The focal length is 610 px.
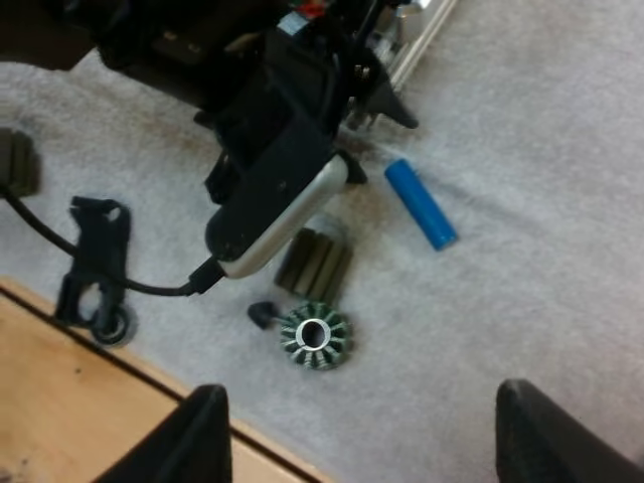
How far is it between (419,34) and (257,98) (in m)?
0.163

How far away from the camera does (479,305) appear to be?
0.395 m

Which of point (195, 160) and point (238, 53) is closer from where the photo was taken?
point (238, 53)

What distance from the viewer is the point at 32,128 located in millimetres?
462

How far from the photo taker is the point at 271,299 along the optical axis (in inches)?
16.26

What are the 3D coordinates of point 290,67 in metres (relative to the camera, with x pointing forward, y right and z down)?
(0.305, -0.020, -0.091)

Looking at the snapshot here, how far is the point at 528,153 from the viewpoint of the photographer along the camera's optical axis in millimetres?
412

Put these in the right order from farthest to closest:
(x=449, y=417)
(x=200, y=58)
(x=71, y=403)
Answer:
(x=71, y=403) > (x=449, y=417) > (x=200, y=58)

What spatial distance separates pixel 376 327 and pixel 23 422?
0.246 meters

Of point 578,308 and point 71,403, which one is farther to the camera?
point 71,403

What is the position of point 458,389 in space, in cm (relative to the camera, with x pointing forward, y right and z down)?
(38.5, 8.1, 8.7)

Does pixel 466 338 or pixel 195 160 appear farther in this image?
pixel 195 160

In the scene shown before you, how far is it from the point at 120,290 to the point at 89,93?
0.156 meters

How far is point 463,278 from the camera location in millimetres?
400

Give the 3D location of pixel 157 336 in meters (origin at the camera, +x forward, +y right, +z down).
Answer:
(0.417, -0.117, 0.058)

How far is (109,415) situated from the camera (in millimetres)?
409

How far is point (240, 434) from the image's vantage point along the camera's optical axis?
15.66 inches

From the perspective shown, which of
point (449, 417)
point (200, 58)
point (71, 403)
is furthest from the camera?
point (71, 403)

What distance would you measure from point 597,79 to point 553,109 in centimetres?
3.5

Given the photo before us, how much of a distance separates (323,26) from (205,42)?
0.284 ft

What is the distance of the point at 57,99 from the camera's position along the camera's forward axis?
1.525ft

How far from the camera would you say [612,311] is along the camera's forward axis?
1.258 feet

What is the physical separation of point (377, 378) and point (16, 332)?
0.253 meters
